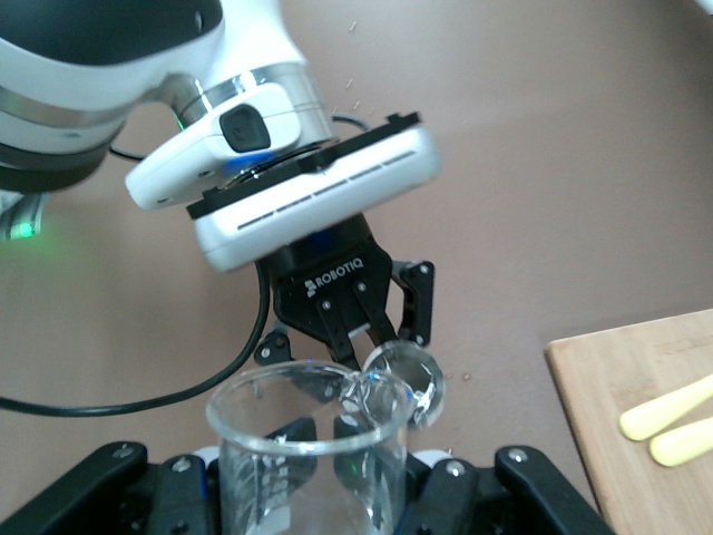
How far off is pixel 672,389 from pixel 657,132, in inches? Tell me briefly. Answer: The actual distance between pixel 657,132 and pixel 672,389 is close to 11.6 inches.
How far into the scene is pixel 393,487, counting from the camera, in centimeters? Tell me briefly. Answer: The distance from the camera to pixel 393,487 is 10.4 centimeters.
